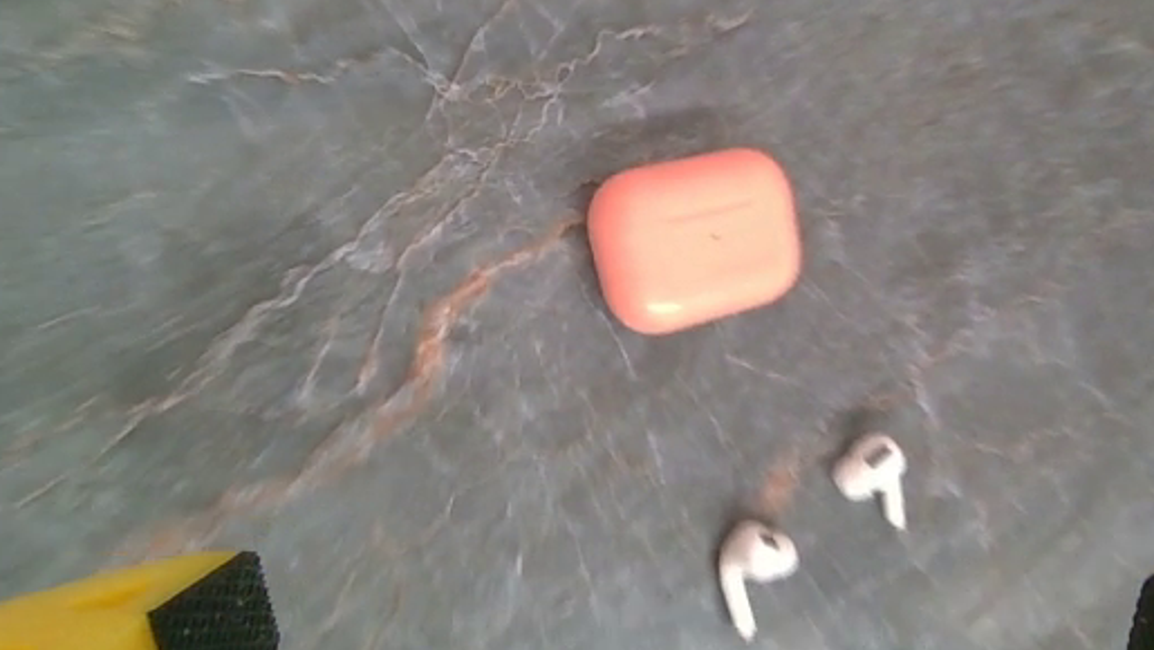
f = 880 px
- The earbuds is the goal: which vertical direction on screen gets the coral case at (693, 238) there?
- Down.
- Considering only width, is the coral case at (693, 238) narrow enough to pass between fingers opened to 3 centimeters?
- Nope.
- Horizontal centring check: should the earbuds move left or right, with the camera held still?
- Left.
